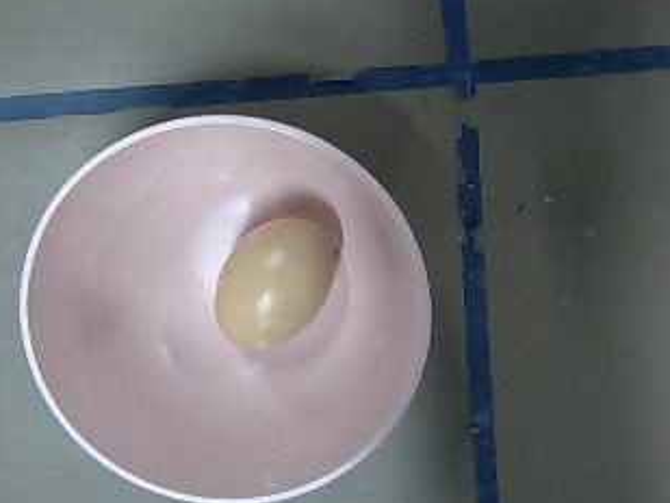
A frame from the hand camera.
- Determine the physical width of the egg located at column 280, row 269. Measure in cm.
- 3.9 centimeters
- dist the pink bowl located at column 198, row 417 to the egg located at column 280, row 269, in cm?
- 6.5 centimeters
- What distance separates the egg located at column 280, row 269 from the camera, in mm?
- 378 millimeters
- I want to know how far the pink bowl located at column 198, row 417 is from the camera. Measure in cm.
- 38.2 centimeters
